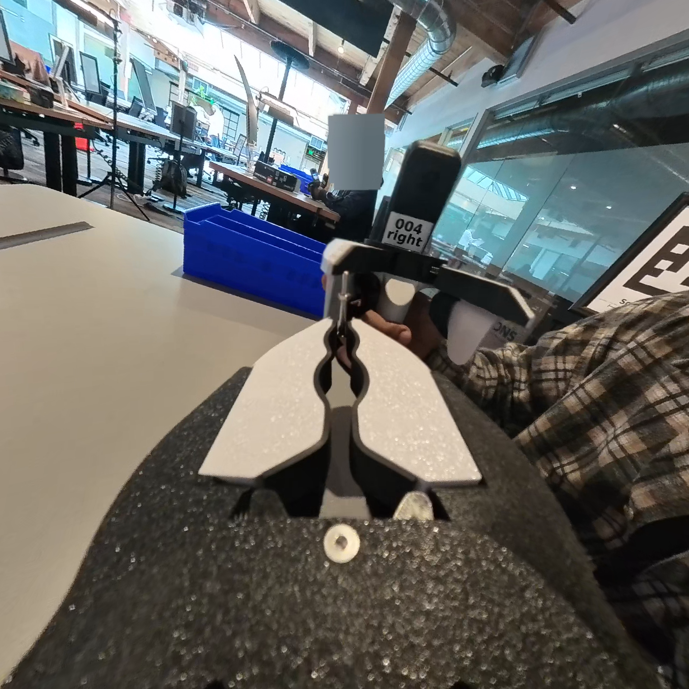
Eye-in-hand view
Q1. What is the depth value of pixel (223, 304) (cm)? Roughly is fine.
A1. Close to 47 centimetres.

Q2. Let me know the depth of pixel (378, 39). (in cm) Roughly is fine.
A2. It's about 322 centimetres away.

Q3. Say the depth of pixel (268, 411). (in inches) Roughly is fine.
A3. Close to 3 inches.

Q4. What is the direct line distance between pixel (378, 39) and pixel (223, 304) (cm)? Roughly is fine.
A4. 436 centimetres or so.

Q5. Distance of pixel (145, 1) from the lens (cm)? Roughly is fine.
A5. The depth is 476 centimetres.

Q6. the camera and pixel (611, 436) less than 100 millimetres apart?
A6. no

